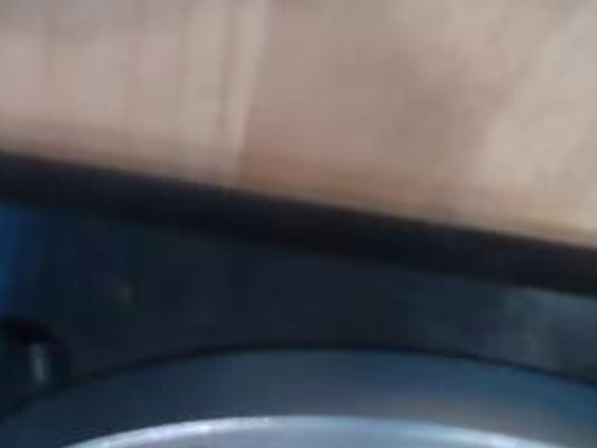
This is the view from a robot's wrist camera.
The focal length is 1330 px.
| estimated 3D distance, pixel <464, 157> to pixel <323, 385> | 0.026 meters |
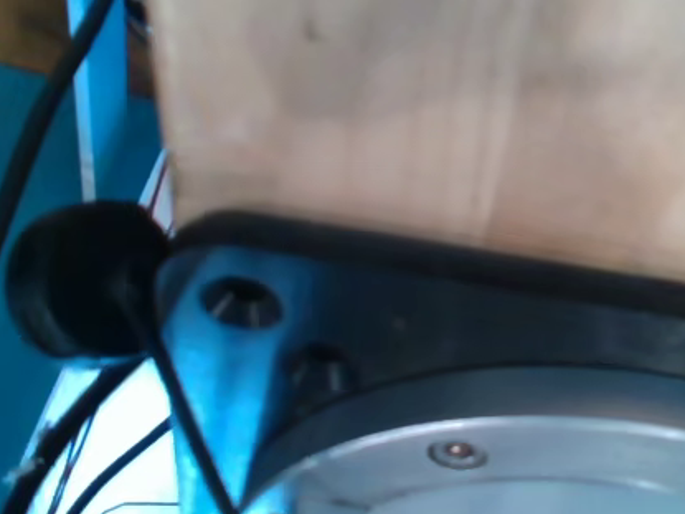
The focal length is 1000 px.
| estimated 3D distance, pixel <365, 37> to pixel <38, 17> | 1.218 meters |
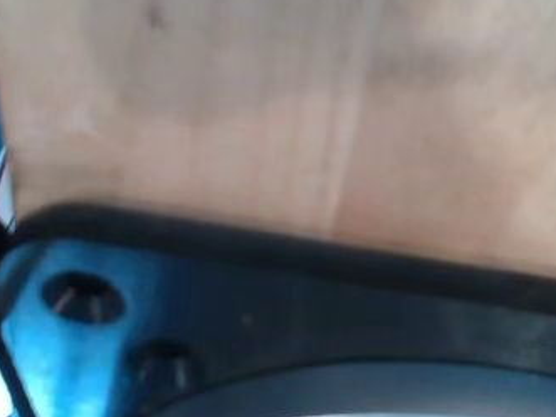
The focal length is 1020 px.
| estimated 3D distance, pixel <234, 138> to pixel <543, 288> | 0.046 meters |
